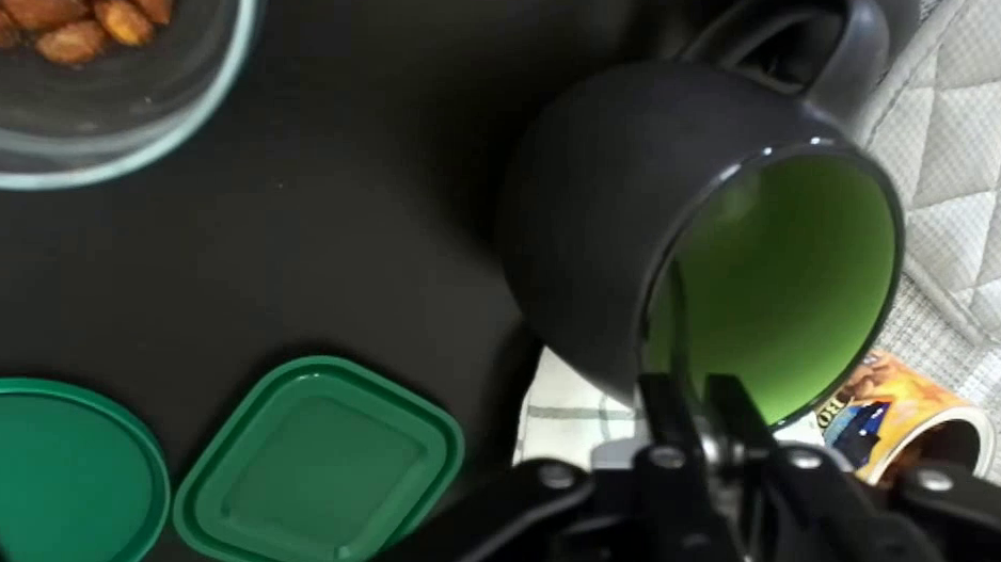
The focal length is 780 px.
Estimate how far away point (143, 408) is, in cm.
25.9
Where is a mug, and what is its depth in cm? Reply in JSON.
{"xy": [764, 293], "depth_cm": 24.9}
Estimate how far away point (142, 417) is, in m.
0.26
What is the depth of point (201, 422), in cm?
26.9
